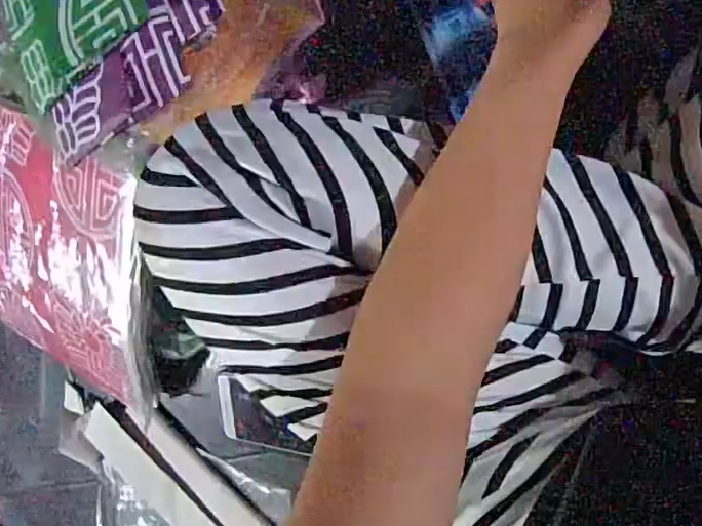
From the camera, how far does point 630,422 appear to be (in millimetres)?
338

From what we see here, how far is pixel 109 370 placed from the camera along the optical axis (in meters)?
0.665

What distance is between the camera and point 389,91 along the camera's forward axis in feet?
1.629

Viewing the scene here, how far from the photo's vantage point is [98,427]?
2.609 feet

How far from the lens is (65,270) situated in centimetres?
63.6

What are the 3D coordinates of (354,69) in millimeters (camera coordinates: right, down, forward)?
(-3, -154, 494)

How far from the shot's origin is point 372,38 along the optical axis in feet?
1.618

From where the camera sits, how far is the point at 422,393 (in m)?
0.294

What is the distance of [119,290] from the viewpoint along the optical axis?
1.964 feet

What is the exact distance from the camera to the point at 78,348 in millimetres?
678
